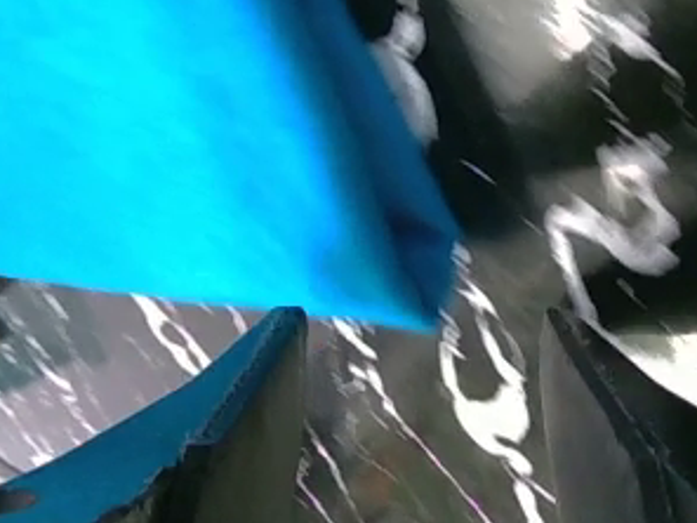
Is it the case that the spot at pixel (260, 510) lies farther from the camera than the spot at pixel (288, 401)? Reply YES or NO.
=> NO
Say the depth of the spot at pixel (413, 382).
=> ~20.1 cm
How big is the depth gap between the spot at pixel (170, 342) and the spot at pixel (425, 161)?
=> ~14.0 cm
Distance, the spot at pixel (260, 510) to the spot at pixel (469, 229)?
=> ~6.2 cm
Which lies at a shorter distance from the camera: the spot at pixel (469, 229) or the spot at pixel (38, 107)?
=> the spot at pixel (469, 229)
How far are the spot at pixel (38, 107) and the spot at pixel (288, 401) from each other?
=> ~10.5 cm
